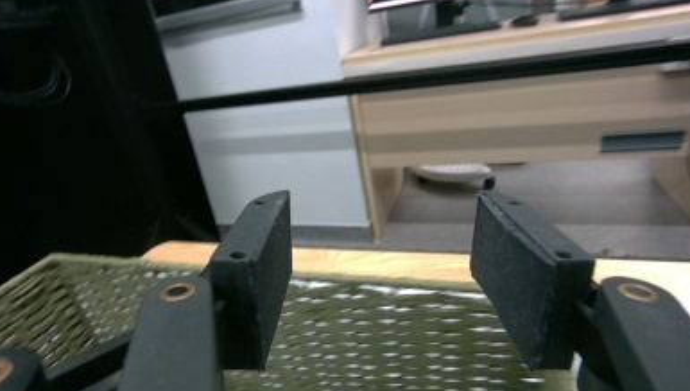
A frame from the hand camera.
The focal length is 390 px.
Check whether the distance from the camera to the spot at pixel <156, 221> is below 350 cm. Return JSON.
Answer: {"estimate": true}
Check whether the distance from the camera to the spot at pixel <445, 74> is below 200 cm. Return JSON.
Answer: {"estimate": true}
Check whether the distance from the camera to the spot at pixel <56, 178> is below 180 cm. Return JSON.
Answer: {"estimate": true}
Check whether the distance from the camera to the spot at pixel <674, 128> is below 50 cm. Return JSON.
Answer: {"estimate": false}
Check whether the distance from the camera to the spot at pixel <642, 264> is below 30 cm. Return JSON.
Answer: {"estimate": false}
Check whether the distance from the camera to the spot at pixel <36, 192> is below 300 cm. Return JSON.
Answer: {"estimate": true}
